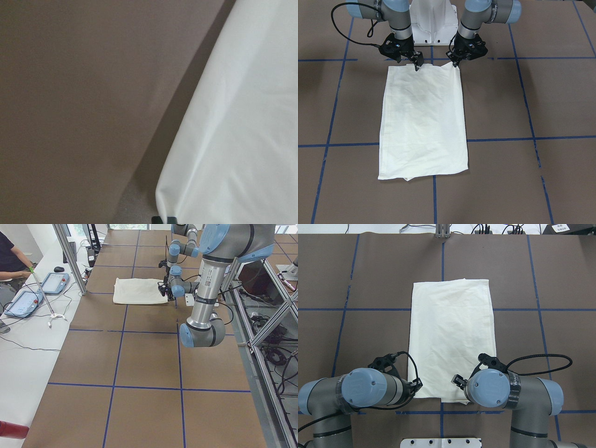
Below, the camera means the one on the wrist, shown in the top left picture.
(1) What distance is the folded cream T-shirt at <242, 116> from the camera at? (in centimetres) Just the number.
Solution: 19.5
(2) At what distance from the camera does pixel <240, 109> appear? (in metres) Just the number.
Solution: 0.194
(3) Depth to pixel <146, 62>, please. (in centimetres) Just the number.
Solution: 18.0
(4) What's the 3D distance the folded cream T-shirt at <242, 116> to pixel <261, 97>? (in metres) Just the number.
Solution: 0.027
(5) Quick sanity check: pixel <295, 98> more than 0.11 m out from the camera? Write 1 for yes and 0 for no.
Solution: 1
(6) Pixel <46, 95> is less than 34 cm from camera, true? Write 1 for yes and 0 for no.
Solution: 1
